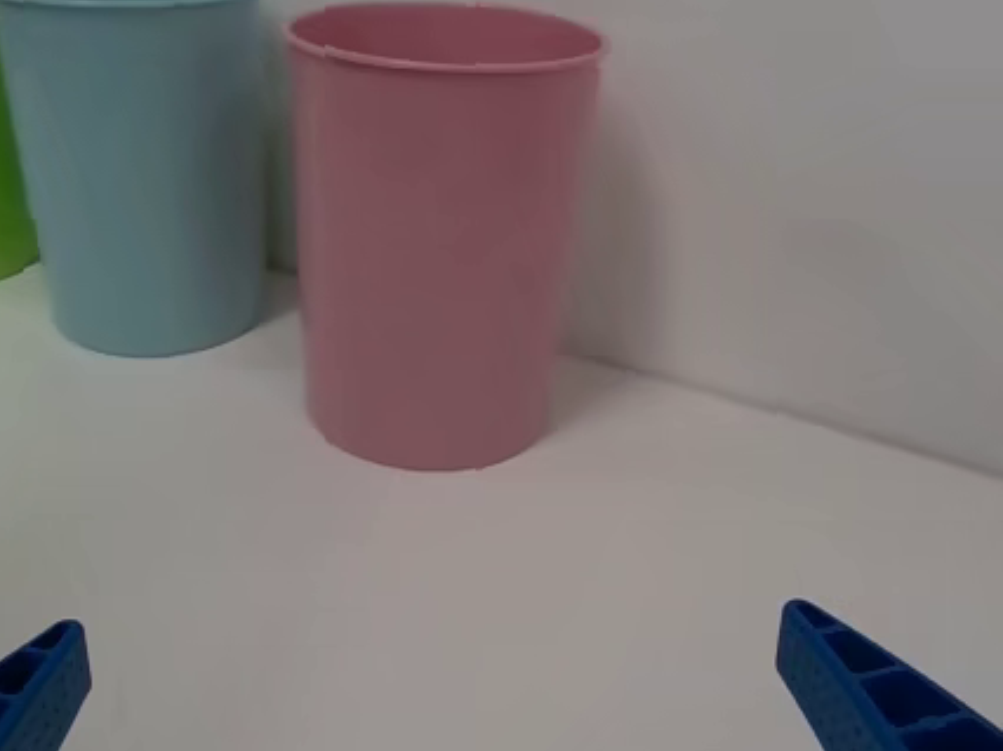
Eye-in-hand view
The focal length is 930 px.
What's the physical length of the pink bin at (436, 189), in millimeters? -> It comes to about 264 millimeters.
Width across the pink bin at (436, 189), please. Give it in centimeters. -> Something like 13.9 centimeters.
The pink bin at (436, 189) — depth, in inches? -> It's roughly 17.0 inches from the lens.
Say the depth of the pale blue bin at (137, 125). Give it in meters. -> Roughly 0.540 meters from the viewpoint.
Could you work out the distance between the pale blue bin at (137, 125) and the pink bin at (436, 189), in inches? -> The distance is about 8.4 inches.
